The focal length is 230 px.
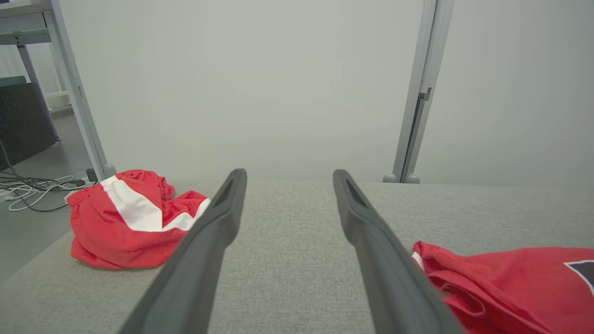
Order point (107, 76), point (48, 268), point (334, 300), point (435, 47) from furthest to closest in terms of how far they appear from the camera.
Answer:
point (107, 76) → point (435, 47) → point (48, 268) → point (334, 300)

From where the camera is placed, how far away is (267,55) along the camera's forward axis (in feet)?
1.955

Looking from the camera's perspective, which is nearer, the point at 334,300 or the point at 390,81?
the point at 334,300

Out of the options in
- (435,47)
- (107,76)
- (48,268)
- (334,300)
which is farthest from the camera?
(107,76)

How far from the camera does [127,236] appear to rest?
0.806ft

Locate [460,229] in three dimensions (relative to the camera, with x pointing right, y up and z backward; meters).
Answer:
(0.213, -0.088, -0.289)

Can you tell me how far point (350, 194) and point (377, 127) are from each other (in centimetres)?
61.3

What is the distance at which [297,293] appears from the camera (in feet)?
0.703

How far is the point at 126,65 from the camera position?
0.634 metres

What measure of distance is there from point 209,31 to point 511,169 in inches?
38.01

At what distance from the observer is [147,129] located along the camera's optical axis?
2.344 feet

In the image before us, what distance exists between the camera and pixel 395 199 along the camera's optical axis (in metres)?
0.366

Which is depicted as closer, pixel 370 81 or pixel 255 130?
pixel 370 81

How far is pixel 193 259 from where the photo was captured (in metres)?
0.063

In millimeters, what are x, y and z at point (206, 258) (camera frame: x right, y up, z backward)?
(-26, -28, -65)

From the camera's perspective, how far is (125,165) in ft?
2.553

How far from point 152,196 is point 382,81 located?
58.1 cm

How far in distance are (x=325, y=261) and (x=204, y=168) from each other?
0.619 m

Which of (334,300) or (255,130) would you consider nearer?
(334,300)

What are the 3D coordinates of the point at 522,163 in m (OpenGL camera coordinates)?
(0.685, -0.002, -0.659)

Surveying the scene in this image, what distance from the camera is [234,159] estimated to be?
734 millimetres

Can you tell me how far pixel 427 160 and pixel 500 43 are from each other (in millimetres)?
348

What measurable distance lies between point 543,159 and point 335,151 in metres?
0.632
